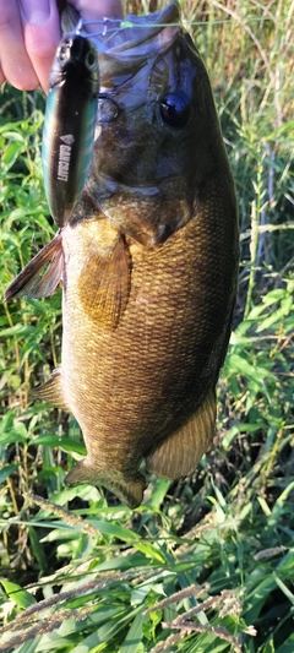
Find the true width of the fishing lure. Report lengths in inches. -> 1.1 inches
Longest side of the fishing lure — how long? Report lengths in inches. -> 4.1 inches
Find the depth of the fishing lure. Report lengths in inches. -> 19.5 inches
